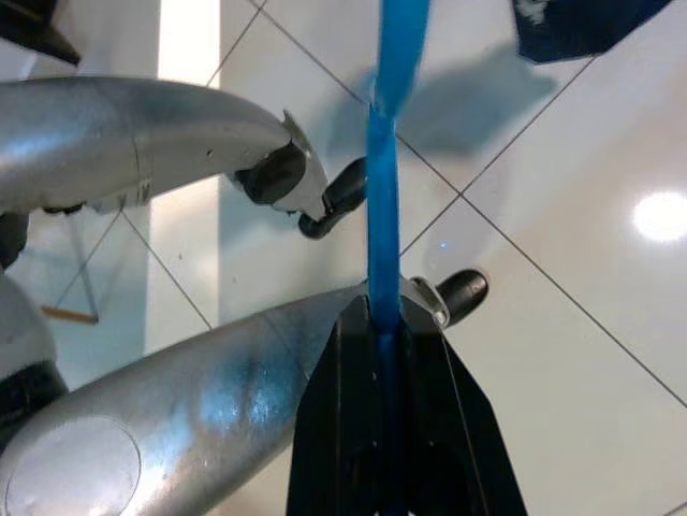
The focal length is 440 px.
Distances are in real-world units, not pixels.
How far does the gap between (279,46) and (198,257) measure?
19.12 inches

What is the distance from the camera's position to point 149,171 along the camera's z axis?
0.353m

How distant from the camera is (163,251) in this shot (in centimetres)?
102.7

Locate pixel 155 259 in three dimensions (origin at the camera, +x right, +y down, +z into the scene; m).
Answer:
(-0.451, 0.019, 1.037)

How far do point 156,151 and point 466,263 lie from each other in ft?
1.762

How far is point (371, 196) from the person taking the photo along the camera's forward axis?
0.092 metres

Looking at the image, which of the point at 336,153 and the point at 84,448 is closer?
the point at 84,448

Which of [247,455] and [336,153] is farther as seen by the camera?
[336,153]

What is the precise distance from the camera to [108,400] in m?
0.202

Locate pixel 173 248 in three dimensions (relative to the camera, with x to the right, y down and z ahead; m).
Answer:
(-0.399, -0.006, 1.016)

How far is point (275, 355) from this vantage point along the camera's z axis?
0.773 ft

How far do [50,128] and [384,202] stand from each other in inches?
11.33

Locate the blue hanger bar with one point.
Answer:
(382, 227)

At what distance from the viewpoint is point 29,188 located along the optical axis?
0.929 ft

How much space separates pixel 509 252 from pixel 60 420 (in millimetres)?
654

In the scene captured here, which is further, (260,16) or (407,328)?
(260,16)

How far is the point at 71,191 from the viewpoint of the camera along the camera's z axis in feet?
1.016

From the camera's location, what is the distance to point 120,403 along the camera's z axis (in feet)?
0.657
